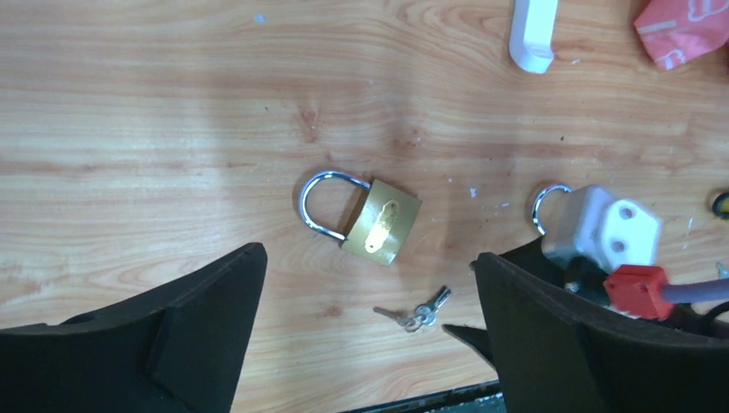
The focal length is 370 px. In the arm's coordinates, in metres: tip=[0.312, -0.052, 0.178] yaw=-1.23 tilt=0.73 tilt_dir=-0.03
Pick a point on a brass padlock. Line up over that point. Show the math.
Brass padlock: at (376, 237)
Where the gripper would land: (309, 192)
Gap right in the image ≈ 0.055 m
Gap up in the image ≈ -0.039 m
Image right, in the arm's axes = (cos(yaw), sin(yaw)) = (cos(-1.23), sin(-1.23)) = (0.334, -0.942)
Image up, in the arm's axes = (-sin(yaw), cos(yaw)) = (0.942, 0.334)
Move = gap right * image right + gap up * image up = 0.055 * (0.334, -0.942) + (-0.039) * (0.942, 0.334) = (-0.018, -0.065) m
Target = tip + move = (0.312, -0.052) + (-0.018, -0.065) = (0.294, -0.117) m
Distance to move = sqrt((-0.018)^2 + (-0.065)^2) = 0.067 m
Lined up before the move (within 0.02 m)? 0.067 >= 0.02, so no
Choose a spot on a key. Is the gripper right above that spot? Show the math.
Key: at (426, 310)
Where the gripper would land: (309, 192)
Gap right in the image ≈ 0.117 m
Gap up in the image ≈ -0.123 m
Image right, in the arm's axes = (cos(yaw), sin(yaw)) = (cos(-1.23), sin(-1.23)) = (0.334, -0.942)
Image up, in the arm's axes = (-sin(yaw), cos(yaw)) = (0.942, 0.334)
Move = gap right * image right + gap up * image up = 0.117 * (0.334, -0.942) + (-0.123) * (0.942, 0.334) = (-0.077, -0.151) m
Target = tip + move = (0.312, -0.052) + (-0.077, -0.151) = (0.235, -0.203) m
Distance to move = sqrt((-0.077)^2 + (-0.151)^2) = 0.169 m
Lined up (within 0.02 m)? 0.169 >= 0.02, so no
